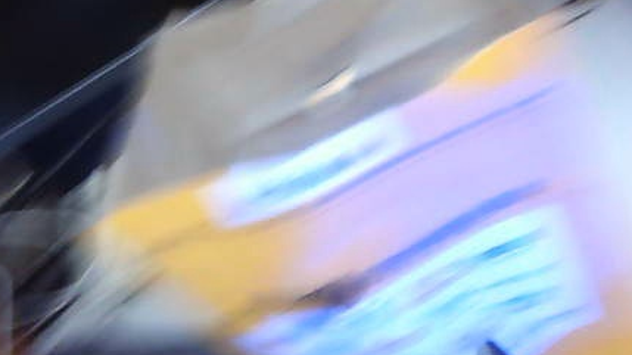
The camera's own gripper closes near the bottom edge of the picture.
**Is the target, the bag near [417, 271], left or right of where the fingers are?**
right

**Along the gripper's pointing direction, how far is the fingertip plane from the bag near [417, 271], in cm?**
10.7

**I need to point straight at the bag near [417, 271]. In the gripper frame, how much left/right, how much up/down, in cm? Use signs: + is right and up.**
[5.5, -9.1]

